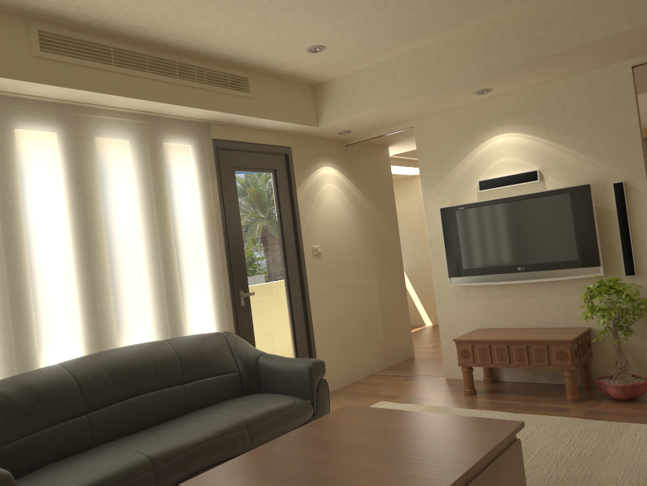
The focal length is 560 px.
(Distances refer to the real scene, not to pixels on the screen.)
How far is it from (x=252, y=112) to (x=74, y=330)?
7.38 ft

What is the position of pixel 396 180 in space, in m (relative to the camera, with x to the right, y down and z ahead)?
(1.25, -1.06, 9.58)

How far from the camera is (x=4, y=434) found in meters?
2.90

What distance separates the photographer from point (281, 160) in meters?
5.45

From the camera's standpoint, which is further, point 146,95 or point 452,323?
point 452,323

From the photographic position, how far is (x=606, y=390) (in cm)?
426

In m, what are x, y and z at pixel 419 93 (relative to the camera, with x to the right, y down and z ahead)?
(0.81, -1.26, 4.72)

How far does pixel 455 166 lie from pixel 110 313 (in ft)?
11.1

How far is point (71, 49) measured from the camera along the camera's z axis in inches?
148

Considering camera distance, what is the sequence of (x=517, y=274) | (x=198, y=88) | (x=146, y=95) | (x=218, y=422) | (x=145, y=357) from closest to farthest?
(x=218, y=422) → (x=145, y=357) → (x=146, y=95) → (x=198, y=88) → (x=517, y=274)

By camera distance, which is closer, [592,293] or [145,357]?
[145,357]

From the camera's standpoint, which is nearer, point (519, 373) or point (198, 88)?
point (198, 88)

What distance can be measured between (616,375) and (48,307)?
4104 mm

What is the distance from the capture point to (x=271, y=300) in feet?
17.0

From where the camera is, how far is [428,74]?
15.3 ft

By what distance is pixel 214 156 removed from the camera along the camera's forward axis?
4751 millimetres

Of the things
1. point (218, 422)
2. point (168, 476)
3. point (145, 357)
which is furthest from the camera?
point (145, 357)

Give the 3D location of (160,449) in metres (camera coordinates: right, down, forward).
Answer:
(-0.86, 1.09, 2.96)

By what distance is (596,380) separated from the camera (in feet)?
14.3

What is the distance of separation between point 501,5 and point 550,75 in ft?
2.83

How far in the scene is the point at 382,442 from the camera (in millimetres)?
2567

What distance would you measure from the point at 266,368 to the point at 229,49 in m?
2.41

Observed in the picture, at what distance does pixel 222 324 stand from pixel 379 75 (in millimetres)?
2555
